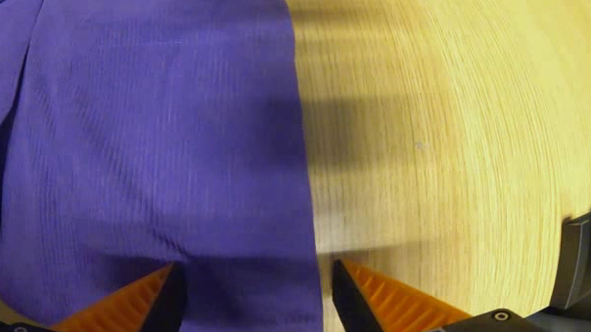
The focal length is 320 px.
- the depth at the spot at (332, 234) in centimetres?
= 14.7
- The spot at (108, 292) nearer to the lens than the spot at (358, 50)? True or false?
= true
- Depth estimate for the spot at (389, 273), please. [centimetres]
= 14.7
